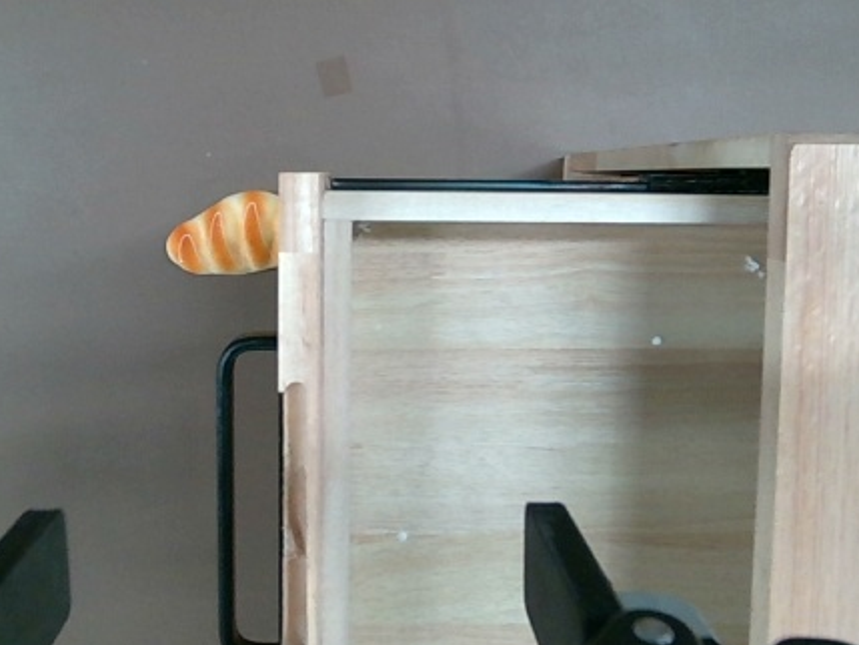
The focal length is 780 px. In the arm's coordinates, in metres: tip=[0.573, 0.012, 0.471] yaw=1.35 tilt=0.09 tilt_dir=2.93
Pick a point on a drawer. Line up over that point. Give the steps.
Drawer: at (543, 425)
Going straight down, the gripper lands at: (317, 332)
Gap right in the picture: about 0.113 m
Gap up in the picture: about -0.067 m
Picture right, in the arm's axes = (cos(yaw), sin(yaw)) = (cos(1.35), sin(1.35)) = (0.219, 0.976)
Picture up, in the arm's axes = (-sin(yaw), cos(yaw)) = (-0.976, 0.219)
Move = gap right * picture right + gap up * picture up = 0.113 * (0.219, 0.976) + (-0.067) * (-0.976, 0.219) = (0.090, 0.096) m
Target = tip + move = (0.573, 0.012) + (0.090, 0.096) = (0.663, 0.108) m
Length of the move = sqrt(0.090^2 + 0.096^2) = 0.132 m
Already lined up (within 0.02 m)? 0.132 >= 0.02, so no
